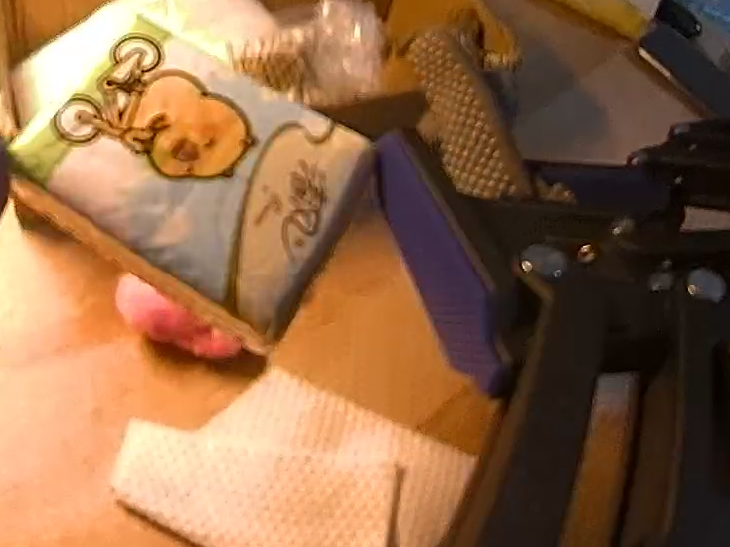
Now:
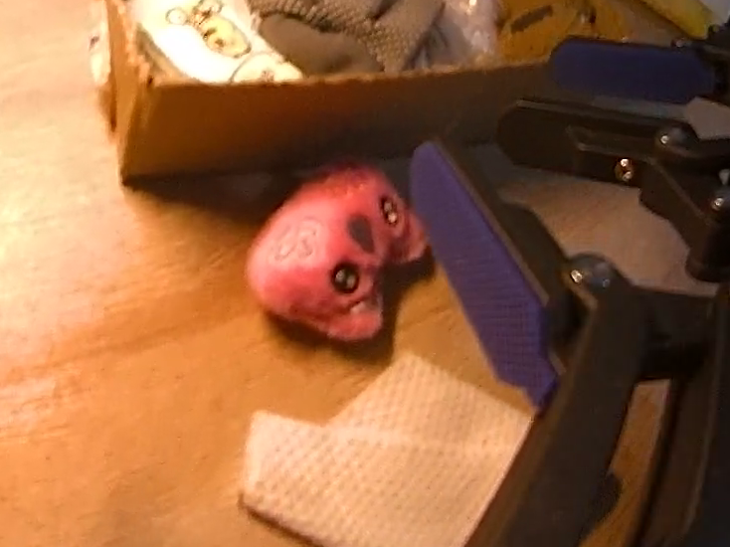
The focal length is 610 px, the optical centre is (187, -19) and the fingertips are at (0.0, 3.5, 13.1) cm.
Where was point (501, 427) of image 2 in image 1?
[372, 438]
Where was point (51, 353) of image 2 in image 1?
out of view
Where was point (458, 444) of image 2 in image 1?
[328, 452]
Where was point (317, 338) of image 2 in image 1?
[188, 356]
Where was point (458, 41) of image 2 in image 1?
[336, 74]
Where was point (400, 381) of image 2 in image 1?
[266, 394]
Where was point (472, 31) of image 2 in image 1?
[355, 62]
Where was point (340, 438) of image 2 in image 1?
[208, 444]
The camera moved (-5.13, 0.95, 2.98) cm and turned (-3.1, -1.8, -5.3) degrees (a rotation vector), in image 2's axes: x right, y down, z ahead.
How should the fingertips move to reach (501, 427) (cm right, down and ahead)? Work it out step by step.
Match in image 1: (372, 438)
Lens distortion: too large to triangulate
Depth by eye ≈ 15.0 cm
Right of the camera ≈ 11.0 cm
Down from the camera ≈ 15.7 cm
Offset = (right, down, depth) − fingertips = (11.0, 15.7, 15.0) − (0.0, 3.5, 13.1) = (11.0, 12.2, 1.9) cm
Between the fingers? no
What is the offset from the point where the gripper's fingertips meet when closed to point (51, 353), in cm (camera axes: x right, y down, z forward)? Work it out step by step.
Match in image 1: out of view, so can't triangulate
Depth by eye ≈ 16.8 cm
Right of the camera ≈ -4.4 cm
Down from the camera ≈ 12.1 cm
Offset = (right, down, depth) − fingertips = (-4.4, 12.1, 16.8) − (0.0, 3.5, 13.1) = (-4.4, 8.6, 3.7) cm
Between the fingers? no
